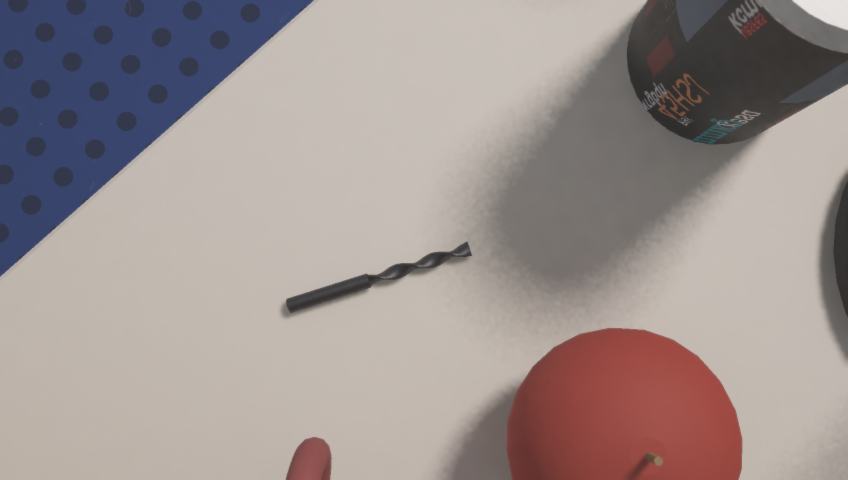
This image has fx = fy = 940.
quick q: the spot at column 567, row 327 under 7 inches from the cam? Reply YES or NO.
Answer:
NO
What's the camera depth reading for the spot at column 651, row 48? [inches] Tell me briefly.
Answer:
Roughly 12.6 inches from the viewpoint.
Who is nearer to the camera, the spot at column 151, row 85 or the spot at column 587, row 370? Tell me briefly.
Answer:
That's the spot at column 587, row 370.
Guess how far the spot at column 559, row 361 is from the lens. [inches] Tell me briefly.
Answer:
The camera is 11.7 inches from the spot at column 559, row 361.
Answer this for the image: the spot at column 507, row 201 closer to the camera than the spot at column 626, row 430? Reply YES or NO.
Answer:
NO
